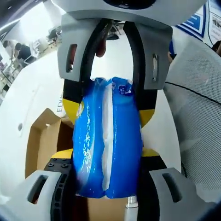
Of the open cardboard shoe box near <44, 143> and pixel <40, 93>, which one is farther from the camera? Pixel <40, 93>
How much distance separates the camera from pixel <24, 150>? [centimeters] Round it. About 24 cm
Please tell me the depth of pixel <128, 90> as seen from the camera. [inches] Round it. About 4 in
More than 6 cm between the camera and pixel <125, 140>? Yes
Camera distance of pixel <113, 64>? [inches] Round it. About 15 in
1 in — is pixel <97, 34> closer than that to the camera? No
